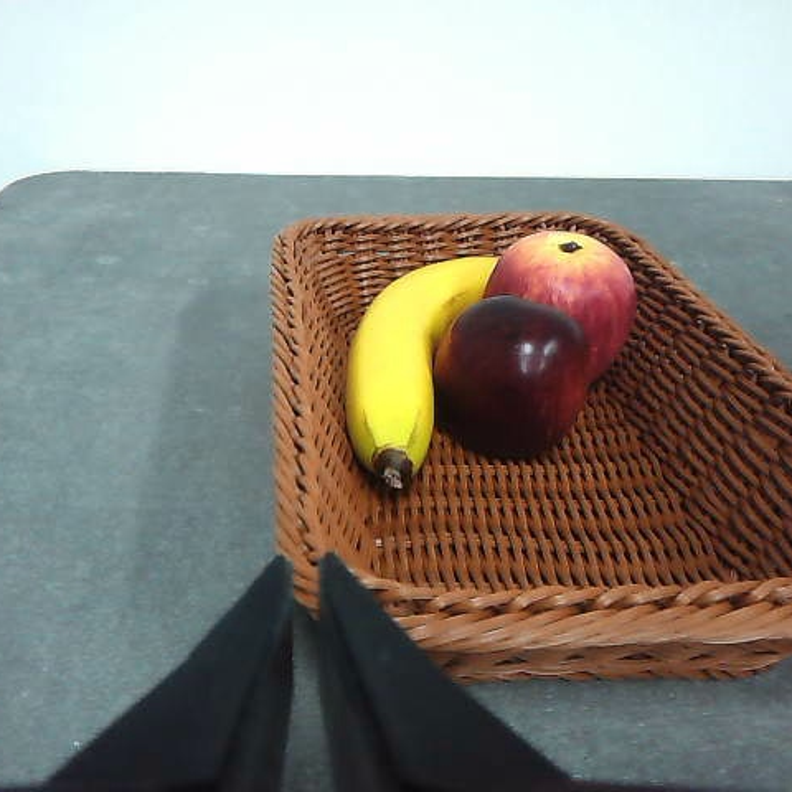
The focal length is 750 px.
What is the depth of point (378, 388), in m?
0.30
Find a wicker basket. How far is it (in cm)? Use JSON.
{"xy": [542, 603], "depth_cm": 19.1}
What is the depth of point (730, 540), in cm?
27.3
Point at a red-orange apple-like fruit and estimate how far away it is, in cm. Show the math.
Location: (575, 286)
Opposite edges: (515, 244), (624, 338)
Size in pixels = sqrt((624 - 515)^2 + (338 - 244)^2) = 144 px
True size ≈ 6.6 cm
Distance = focal length * true size / size in pixels = 750 * 6.6 / 144 = 34.4 cm
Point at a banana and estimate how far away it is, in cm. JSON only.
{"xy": [401, 365], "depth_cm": 31.5}
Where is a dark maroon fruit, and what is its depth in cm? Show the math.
Location: (512, 372)
Opposite edges: (512, 296), (512, 456)
Size in pixels = 456 - 296 = 160 px
True size ≈ 6.7 cm
Distance = focal length * true size / size in pixels = 750 * 6.7 / 160 = 31.4 cm
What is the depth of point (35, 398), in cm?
38.4
